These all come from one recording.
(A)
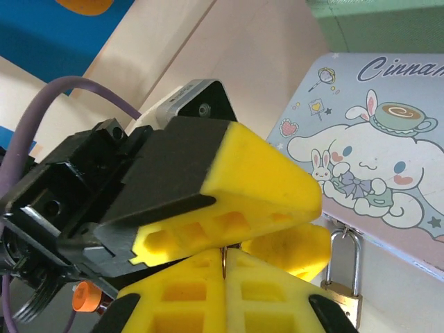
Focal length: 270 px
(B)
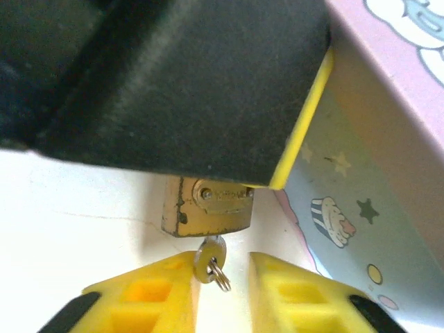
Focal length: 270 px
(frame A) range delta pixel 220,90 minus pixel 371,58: -3.4 cm
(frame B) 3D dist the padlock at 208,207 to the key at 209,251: 1.8 cm
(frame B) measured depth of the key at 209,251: 8.4 cm
